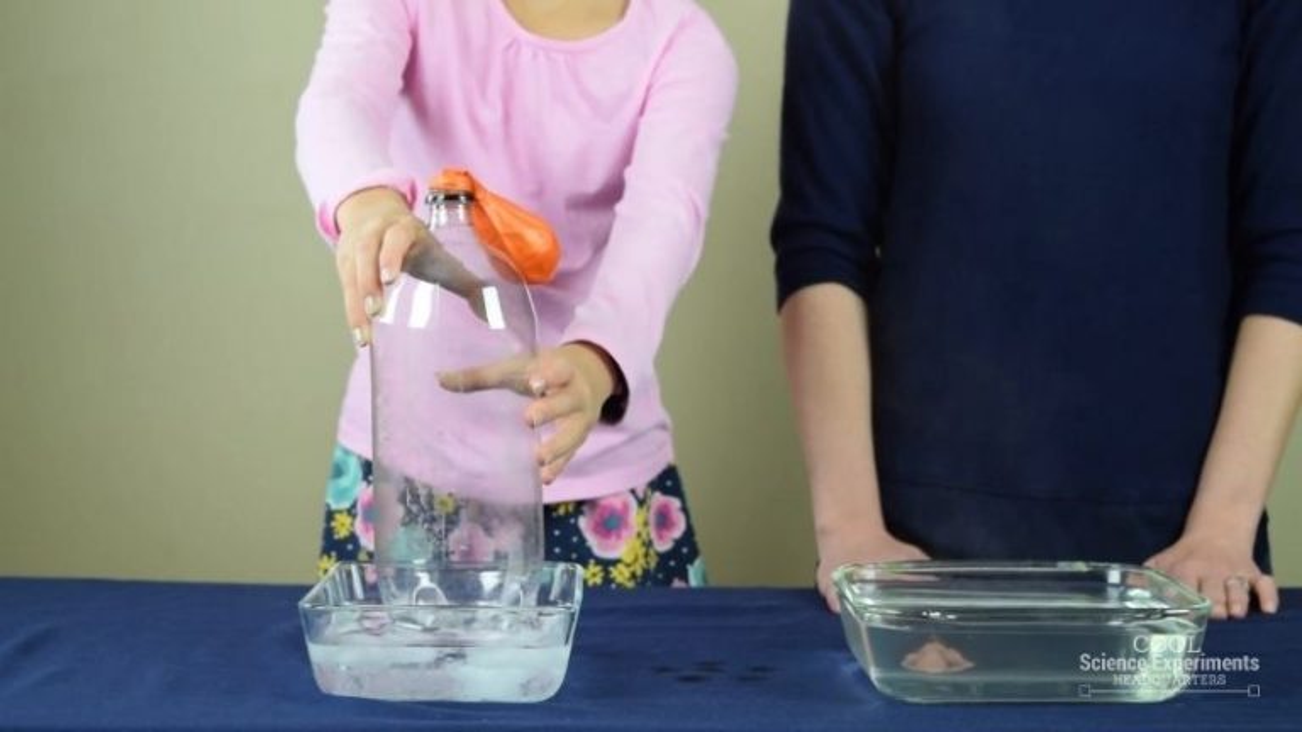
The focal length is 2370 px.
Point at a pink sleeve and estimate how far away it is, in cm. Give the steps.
Pixel: (662, 202)
Edge pixels: (631, 392), (709, 19)
Apparent size = √((709 - 631)² + (392 - 19)²) = 381 px
True size ≈ 28.2 cm
Depth = focal length · true size / apparent size = 2370 · 28.2 / 381 = 175.4 cm
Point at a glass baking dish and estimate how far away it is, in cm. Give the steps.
Pixel: (1023, 632)
Edge pixels: (843, 622), (1199, 639)
Apparent size = √((1199 - 843)² + (639 - 622)²) = 356 px
True size ≈ 20.8 cm
Depth = focal length · true size / apparent size = 2370 · 20.8 / 356 = 138.5 cm
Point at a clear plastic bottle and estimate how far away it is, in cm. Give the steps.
Pixel: (450, 422)
Edge pixels: (436, 598), (446, 188)
Apparent size = √((446 - 436)² + (598 - 188)²) = 410 px
True size ≈ 28.2 cm
Depth = focal length · true size / apparent size = 2370 · 28.2 / 410 = 163.0 cm
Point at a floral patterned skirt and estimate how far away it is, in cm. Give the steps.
Pixel: (568, 527)
Edge pixels: (328, 510), (694, 541)
Apparent size = √((694 - 328)² + (541 - 510)²) = 367 px
True size ≈ 29.1 cm
Depth = focal length · true size / apparent size = 2370 · 29.1 / 367 = 187.9 cm
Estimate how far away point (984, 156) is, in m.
1.872
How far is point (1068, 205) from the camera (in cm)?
185.9
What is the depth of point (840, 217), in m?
1.866
